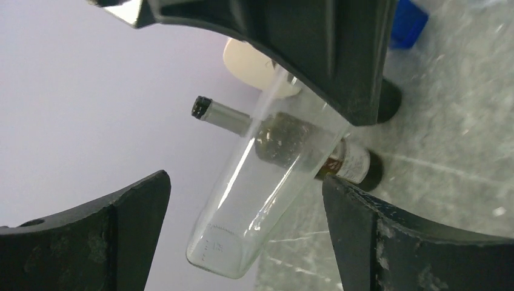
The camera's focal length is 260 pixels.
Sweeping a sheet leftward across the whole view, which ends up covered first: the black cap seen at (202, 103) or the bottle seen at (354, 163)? the bottle
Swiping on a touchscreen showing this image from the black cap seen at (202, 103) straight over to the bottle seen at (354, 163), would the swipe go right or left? right
